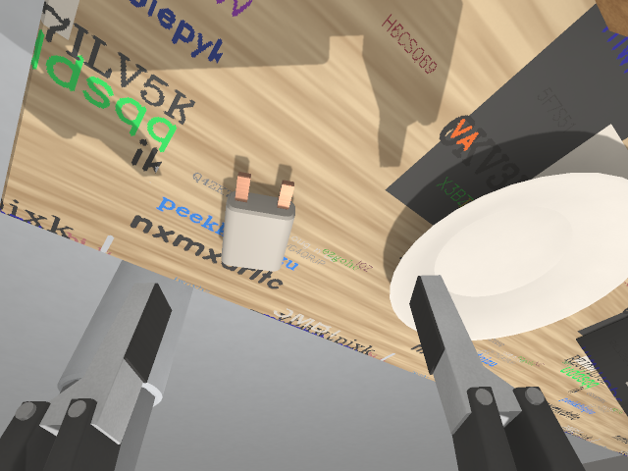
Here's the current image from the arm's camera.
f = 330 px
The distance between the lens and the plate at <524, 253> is 218 millimeters.
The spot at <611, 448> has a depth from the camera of 594 millimeters.
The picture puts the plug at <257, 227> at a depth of 175 millimeters.
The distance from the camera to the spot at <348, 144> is 164 millimeters.
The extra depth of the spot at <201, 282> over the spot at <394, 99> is 83 millimeters.
